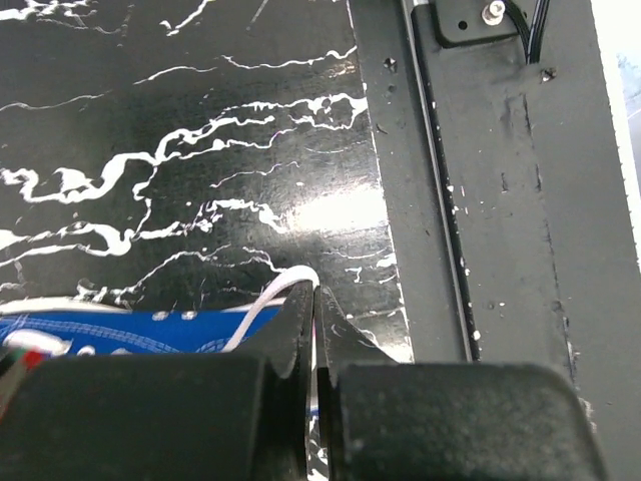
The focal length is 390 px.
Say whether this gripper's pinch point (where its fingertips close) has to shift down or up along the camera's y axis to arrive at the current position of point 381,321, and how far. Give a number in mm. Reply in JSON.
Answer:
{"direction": "down", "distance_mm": 32}

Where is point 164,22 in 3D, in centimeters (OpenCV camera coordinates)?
(-10.4, -14.6, 25.5)

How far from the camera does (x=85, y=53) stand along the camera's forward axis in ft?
0.833

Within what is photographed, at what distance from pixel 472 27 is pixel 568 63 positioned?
0.232 ft

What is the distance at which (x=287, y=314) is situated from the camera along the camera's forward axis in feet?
0.350

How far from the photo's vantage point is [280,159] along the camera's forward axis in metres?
0.258

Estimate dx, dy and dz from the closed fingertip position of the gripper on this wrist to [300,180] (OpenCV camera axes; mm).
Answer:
(-12, -61, 110)

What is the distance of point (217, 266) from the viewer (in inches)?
10.13

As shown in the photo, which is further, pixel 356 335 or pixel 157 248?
pixel 157 248

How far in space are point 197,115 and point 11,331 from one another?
0.167 metres

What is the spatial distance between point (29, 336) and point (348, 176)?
20.9 cm

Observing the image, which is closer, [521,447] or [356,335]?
[521,447]

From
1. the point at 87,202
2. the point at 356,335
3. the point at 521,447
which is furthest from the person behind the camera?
the point at 87,202

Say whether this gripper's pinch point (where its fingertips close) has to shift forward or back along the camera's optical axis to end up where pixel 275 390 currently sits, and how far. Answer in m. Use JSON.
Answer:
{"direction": "back", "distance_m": 0.107}

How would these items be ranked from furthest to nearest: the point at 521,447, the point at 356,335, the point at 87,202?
the point at 87,202, the point at 356,335, the point at 521,447

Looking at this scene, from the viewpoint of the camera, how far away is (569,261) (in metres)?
0.260

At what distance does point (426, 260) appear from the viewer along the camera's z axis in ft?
0.874

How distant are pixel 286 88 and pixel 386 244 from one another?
4.82 inches

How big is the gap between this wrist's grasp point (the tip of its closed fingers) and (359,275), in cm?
11.4

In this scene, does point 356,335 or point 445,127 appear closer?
point 356,335

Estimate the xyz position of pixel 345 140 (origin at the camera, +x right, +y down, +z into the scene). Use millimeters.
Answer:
(15, -69, 260)

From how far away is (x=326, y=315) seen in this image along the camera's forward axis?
0.106 metres

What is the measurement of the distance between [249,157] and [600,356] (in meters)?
0.270

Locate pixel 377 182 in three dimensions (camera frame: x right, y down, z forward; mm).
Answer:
(37, -41, 260)

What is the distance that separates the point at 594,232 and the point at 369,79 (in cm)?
18.4

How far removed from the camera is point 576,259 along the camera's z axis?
26.0cm

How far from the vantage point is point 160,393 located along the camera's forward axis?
3.2 cm
